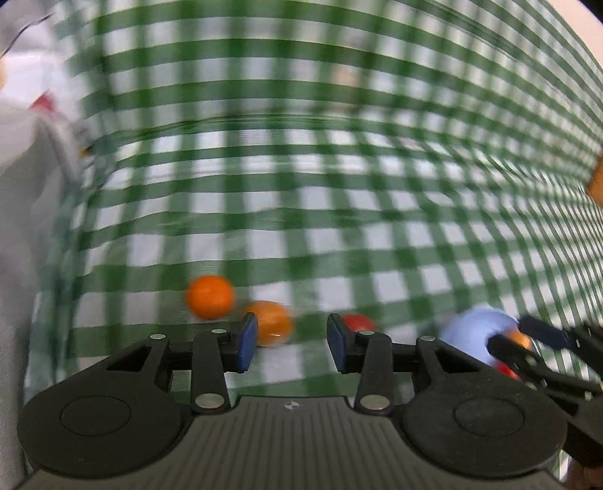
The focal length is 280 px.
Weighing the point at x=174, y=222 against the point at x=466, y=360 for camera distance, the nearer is the point at x=466, y=360.
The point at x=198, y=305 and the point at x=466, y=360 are one hundred ninety-seven millimetres apart.
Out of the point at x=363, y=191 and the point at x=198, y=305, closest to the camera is the point at x=198, y=305.
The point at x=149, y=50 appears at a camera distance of two hundred forty-six millimetres.
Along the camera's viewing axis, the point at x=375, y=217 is three hundred twenty millimetres out.
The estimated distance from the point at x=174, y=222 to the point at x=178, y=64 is two hundred eight millimetres.
